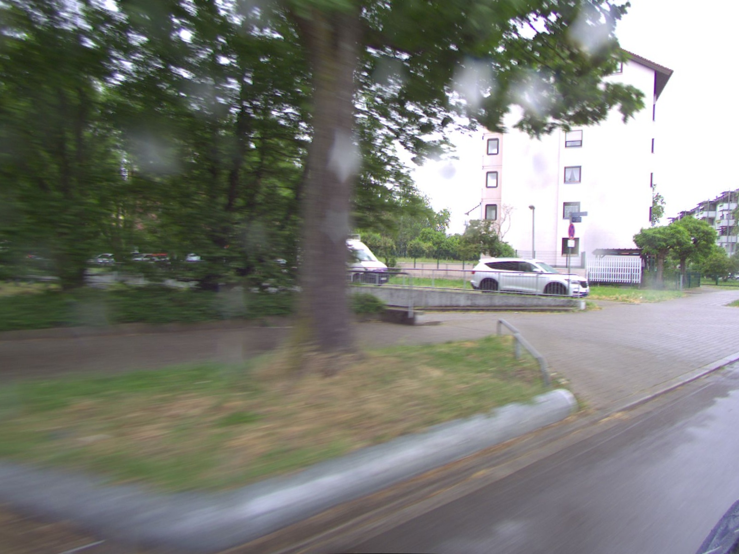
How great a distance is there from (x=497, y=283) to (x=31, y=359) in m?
16.5

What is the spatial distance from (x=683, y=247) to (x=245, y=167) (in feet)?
112

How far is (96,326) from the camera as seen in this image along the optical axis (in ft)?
25.4

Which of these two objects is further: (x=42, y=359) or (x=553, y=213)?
(x=553, y=213)

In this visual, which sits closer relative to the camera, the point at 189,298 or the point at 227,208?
the point at 189,298

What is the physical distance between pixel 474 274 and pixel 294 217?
9163 mm

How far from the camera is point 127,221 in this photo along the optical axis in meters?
8.30

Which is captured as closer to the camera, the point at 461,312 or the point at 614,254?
the point at 461,312

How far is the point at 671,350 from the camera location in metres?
8.38

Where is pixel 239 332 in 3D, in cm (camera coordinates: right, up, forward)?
(-243, -99, 867)

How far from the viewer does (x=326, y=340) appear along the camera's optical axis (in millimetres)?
8263

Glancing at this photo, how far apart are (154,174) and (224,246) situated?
262 centimetres

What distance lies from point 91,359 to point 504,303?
14398 millimetres

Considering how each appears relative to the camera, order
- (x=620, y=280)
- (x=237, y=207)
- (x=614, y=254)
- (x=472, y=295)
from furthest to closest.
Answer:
(x=614, y=254)
(x=620, y=280)
(x=472, y=295)
(x=237, y=207)

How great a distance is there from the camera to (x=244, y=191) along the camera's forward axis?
35.1 ft

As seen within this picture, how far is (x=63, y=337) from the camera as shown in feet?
24.4

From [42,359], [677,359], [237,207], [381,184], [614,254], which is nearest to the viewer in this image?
[42,359]

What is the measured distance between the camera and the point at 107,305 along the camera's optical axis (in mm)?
7890

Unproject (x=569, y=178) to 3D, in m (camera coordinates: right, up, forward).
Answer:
(16.03, 7.63, 36.10)

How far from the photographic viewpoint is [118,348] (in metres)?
6.89

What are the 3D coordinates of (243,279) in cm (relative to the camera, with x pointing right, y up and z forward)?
(-255, -5, 944)

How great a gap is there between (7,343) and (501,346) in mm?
7513

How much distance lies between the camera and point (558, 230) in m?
36.2
